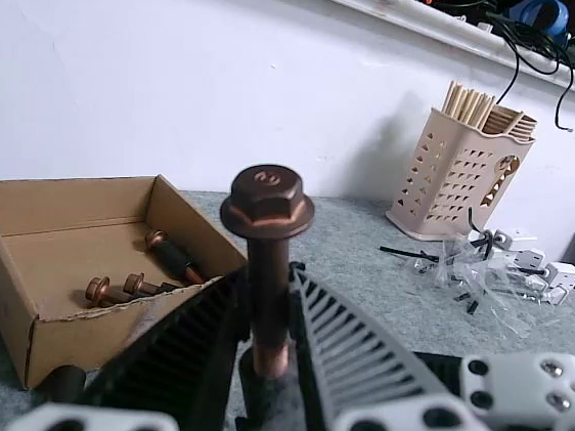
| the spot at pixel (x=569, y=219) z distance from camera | 115.2 centimetres |
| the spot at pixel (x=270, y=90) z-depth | 52.2 centimetres |
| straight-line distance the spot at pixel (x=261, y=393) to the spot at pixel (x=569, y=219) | 124.1 centimetres |
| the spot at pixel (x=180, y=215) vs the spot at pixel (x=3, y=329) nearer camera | the spot at pixel (x=3, y=329) |
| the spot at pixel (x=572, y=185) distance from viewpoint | 107.0 centimetres |
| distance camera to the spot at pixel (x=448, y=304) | 47.9 centimetres |
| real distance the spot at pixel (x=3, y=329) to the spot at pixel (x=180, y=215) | 16.1 centimetres |
